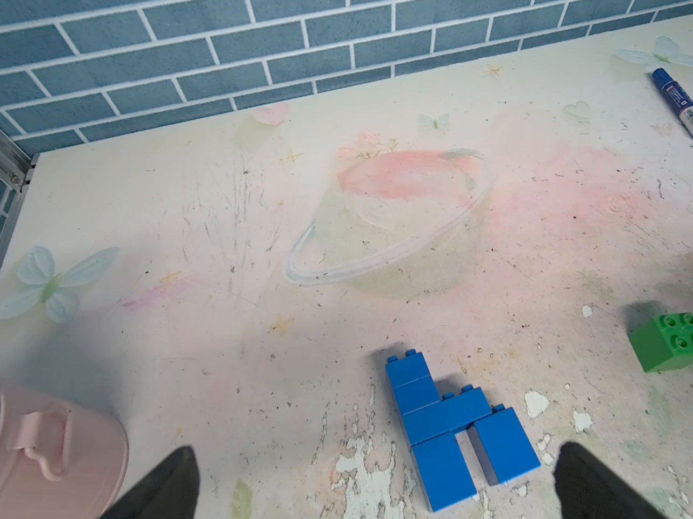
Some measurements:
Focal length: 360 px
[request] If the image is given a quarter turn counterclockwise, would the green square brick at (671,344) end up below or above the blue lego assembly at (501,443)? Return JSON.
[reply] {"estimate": "above"}
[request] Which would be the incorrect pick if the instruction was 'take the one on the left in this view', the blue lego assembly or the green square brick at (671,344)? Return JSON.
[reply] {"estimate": "the green square brick"}
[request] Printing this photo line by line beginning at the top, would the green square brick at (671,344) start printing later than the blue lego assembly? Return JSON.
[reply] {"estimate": "no"}
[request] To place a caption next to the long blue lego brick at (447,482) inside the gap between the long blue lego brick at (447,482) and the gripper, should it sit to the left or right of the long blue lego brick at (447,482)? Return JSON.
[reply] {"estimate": "left"}
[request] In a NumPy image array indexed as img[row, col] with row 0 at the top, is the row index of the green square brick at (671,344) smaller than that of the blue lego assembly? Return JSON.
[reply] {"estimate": "yes"}
